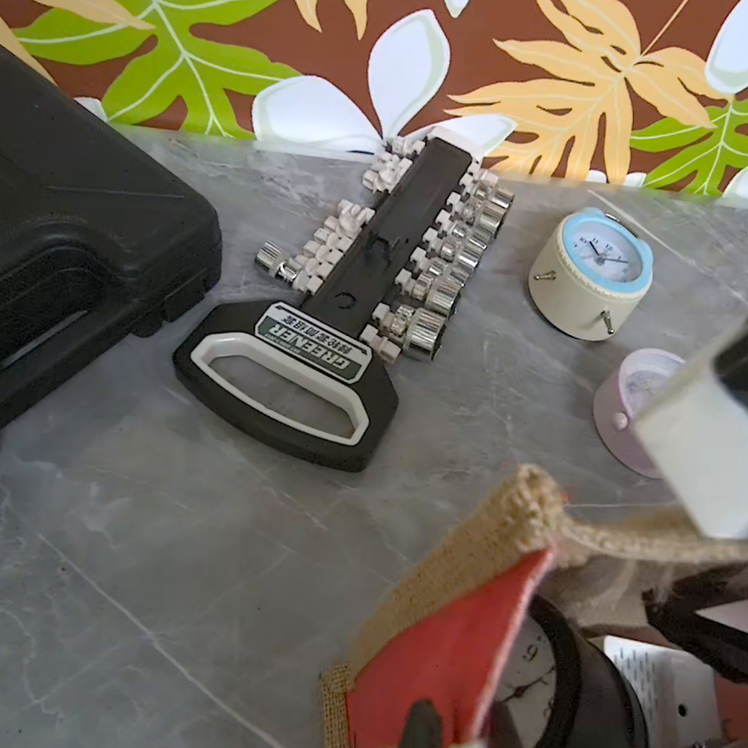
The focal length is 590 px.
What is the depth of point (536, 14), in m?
0.458
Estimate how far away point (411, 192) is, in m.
0.465
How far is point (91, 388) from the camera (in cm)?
33.3
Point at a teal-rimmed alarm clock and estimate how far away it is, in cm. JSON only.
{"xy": [589, 276], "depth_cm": 42.0}
